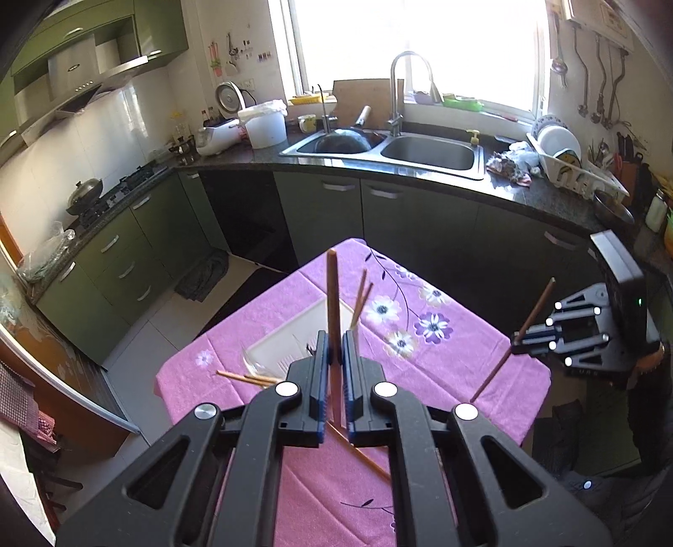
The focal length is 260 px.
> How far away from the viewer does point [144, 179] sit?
The camera is 130.3 cm from point [144, 179].
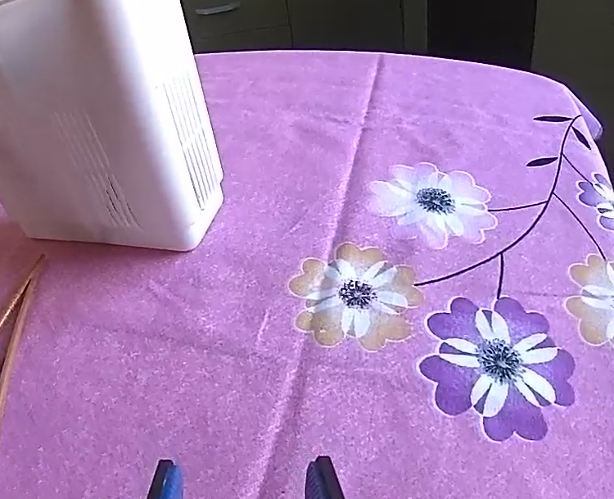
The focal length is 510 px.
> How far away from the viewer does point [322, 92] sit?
The camera is 39.0 cm from point [322, 92].
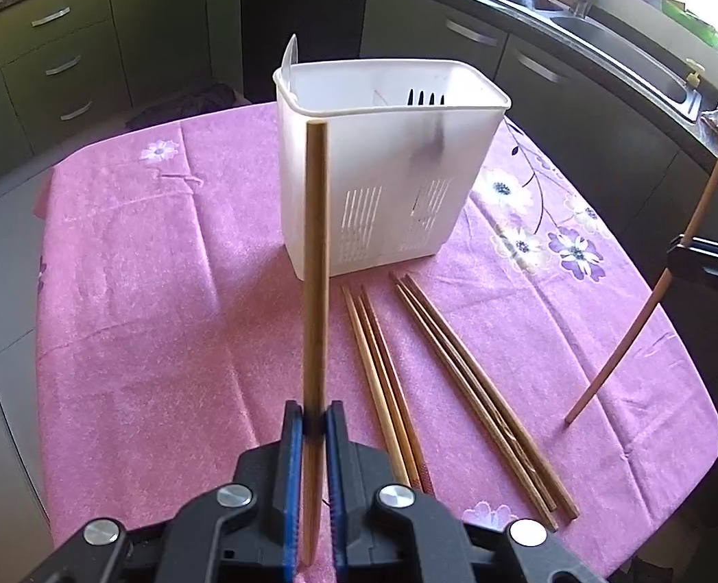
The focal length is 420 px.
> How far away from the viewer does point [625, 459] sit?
The camera is 28.1 cm from point [625, 459].
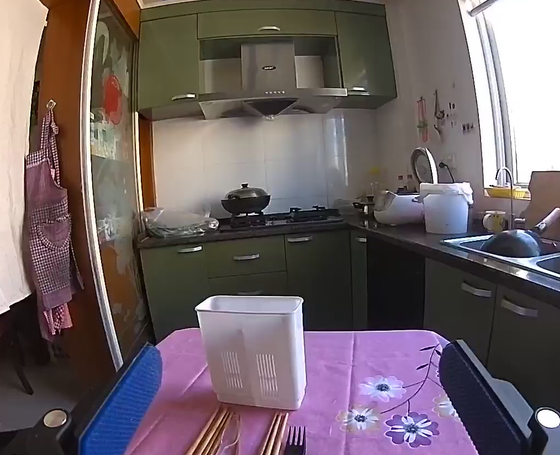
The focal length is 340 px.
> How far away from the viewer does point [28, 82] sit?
The camera is 116.1 cm from point [28, 82].
